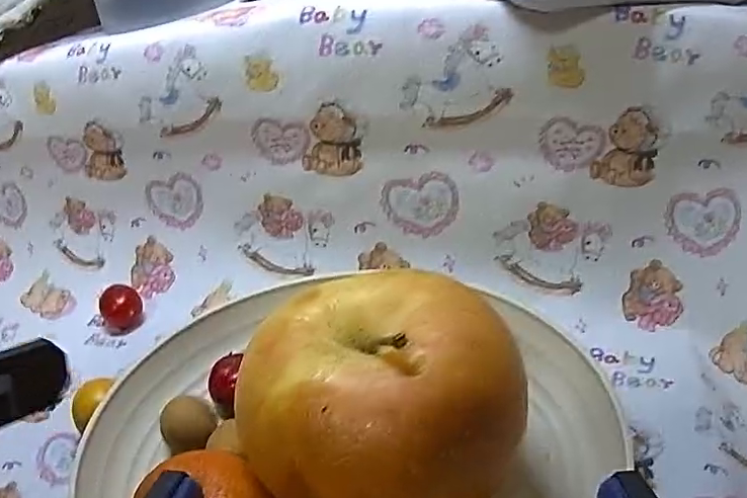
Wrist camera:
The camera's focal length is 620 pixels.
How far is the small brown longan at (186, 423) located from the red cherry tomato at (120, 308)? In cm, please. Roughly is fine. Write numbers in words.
Twelve centimetres.
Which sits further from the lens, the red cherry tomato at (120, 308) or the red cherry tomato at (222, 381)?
The red cherry tomato at (120, 308).
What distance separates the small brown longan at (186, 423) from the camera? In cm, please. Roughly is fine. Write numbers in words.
Twenty-two centimetres.
